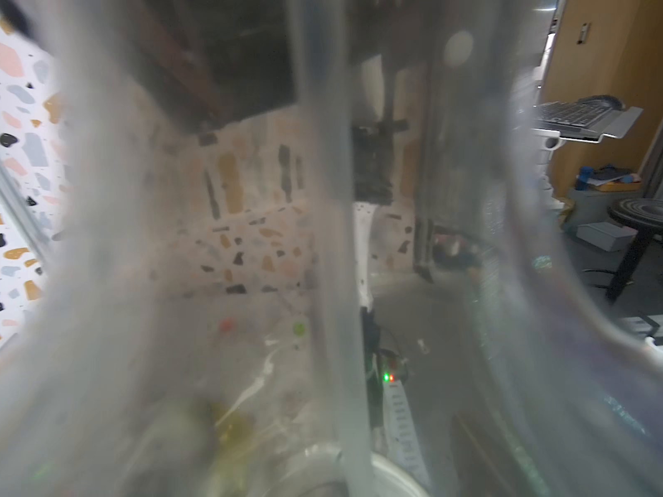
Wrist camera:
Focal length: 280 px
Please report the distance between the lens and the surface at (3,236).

66.1 cm, roughly.

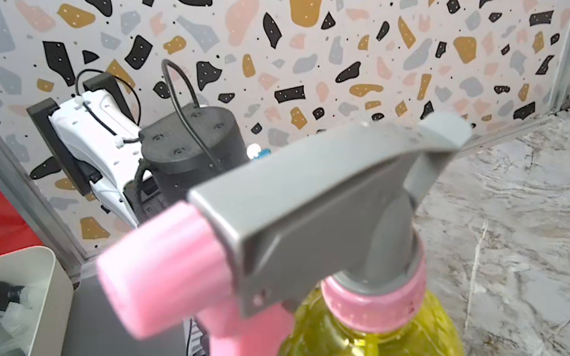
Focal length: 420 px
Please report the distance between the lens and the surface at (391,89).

77.3 cm, roughly.

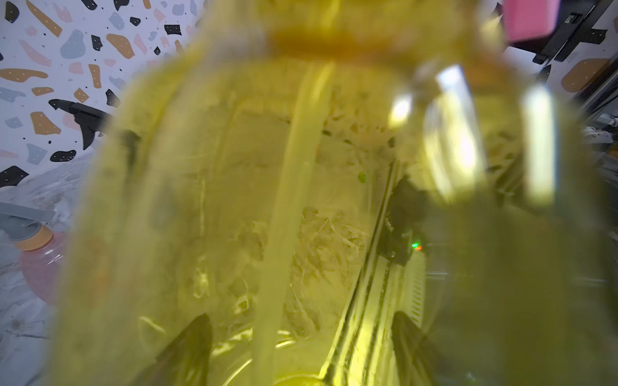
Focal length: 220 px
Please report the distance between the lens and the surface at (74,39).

46.3 cm, roughly.

